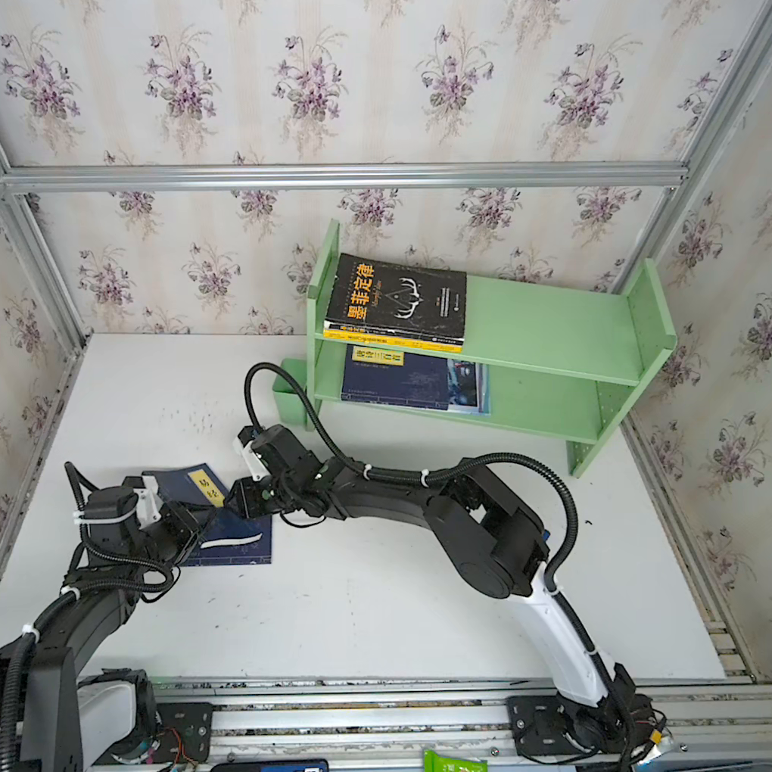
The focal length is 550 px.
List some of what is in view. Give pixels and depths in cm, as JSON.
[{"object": "dark blue thick book", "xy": [406, 378], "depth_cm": 97.7}]
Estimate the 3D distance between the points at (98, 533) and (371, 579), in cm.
42.9
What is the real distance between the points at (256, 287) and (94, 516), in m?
0.652
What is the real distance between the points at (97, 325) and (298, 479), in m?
0.728
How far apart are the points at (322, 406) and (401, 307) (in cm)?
32.1
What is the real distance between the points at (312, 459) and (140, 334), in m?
0.647
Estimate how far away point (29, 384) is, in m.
1.096
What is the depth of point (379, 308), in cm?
85.3
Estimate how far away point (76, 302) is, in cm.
120.6
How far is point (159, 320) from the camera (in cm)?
124.6
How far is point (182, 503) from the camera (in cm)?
82.5
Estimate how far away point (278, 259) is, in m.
1.158
